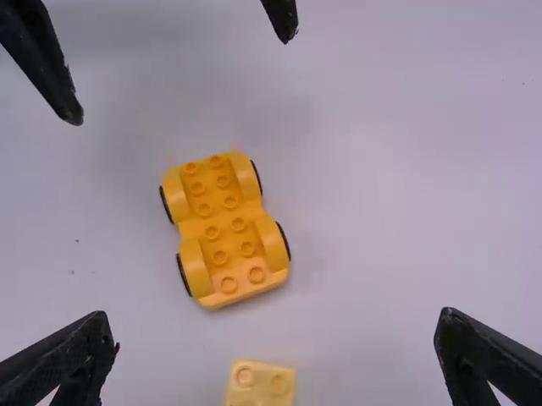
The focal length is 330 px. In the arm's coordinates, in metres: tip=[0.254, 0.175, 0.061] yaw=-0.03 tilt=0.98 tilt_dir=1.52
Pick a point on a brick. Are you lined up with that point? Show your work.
Brick: pixel (261, 385)
Where the gripper would land if it went straight down: (270, 362)
Offset right in the image ≈ -0.005 m
Offset up in the image ≈ -0.011 m
Image right, in the arm's axes = (cos(yaw), sin(yaw)) = (cos(-0.03), sin(-0.03)) = (1.000, -0.030)
Image up, in the arm's axes = (-sin(yaw), cos(yaw)) = (0.030, 1.000)
Move = offset right * image right + offset up * image up = -0.005 * (1.000, -0.030) + (-0.011) * (0.030, 1.000) = (-0.005, -0.011) m
Goal = tip + move = (0.254, 0.175) + (-0.005, -0.011) = (0.249, 0.164) m
Length of the move = sqrt((-0.005)^2 + (-0.011)^2) = 0.012 m
Lined up (within 0.02 m)? 0.012 < 0.02, so yes
